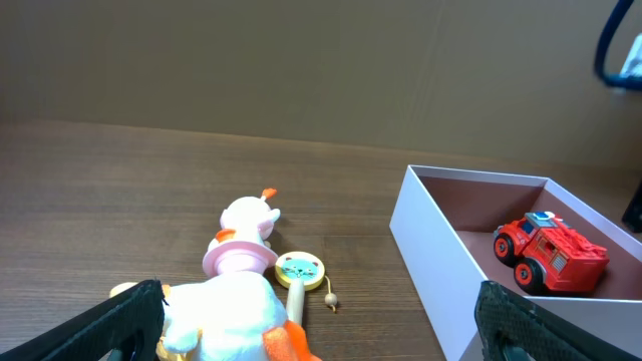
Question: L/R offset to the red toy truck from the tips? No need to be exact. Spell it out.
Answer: twenty-four centimetres right

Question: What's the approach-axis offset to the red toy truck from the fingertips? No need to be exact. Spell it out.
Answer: nineteen centimetres

